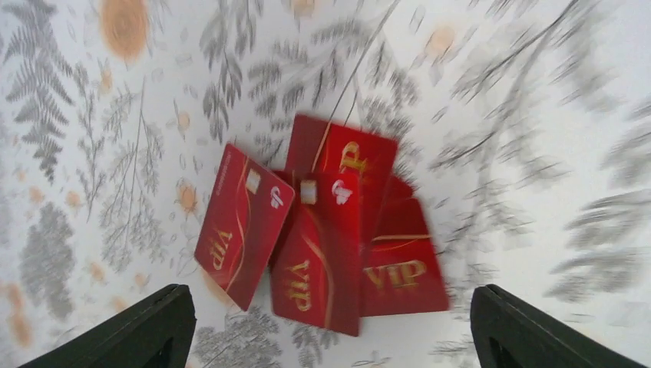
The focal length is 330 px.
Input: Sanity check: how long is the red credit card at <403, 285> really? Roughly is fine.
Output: ~5 centimetres
